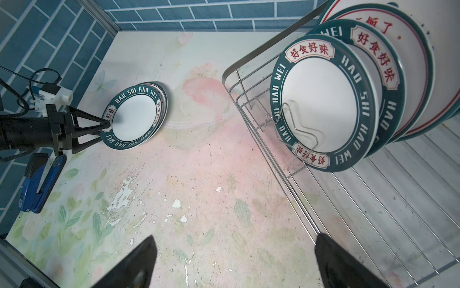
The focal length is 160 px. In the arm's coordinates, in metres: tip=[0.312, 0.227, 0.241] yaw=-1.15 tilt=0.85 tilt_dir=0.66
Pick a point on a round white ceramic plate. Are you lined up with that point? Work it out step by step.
Round white ceramic plate: pixel (321, 81)
Spot straight below the gripper: (263, 223)
Gap right in the image ≈ 0.099 m
Gap up in the image ≈ 0.169 m
Image right, in the arm's axes = (cos(yaw), sin(yaw)) = (cos(-1.15), sin(-1.15)) = (0.408, -0.913)
Image up, in the arm's axes = (-sin(yaw), cos(yaw)) = (0.913, 0.408)
Move = gap right * image right + gap up * image up = 0.099 * (0.408, -0.913) + 0.169 * (0.913, 0.408) = (0.195, -0.021) m
Target = tip + move = (0.312, 0.227) + (0.195, -0.021) = (0.507, 0.206) m
Distance to move = sqrt(0.195^2 + (-0.021)^2) = 0.196 m
Lined up (within 0.02 m)? 0.196 >= 0.02, so no
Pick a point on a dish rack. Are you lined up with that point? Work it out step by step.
Dish rack: pixel (385, 206)
Spot straight below the gripper: (263, 223)
Gap right in the image ≈ 0.201 m
Gap up in the image ≈ 0.025 m
Image right, in the arm's axes = (cos(yaw), sin(yaw)) = (cos(-1.15), sin(-1.15)) = (0.408, -0.913)
Image up, in the arm's axes = (-sin(yaw), cos(yaw)) = (0.913, 0.408)
Move = gap right * image right + gap up * image up = 0.201 * (0.408, -0.913) + 0.025 * (0.913, 0.408) = (0.105, -0.173) m
Target = tip + move = (0.312, 0.227) + (0.105, -0.173) = (0.417, 0.054) m
Distance to move = sqrt(0.105^2 + (-0.173)^2) = 0.202 m
Lined up (within 0.02 m)? 0.202 >= 0.02, so no
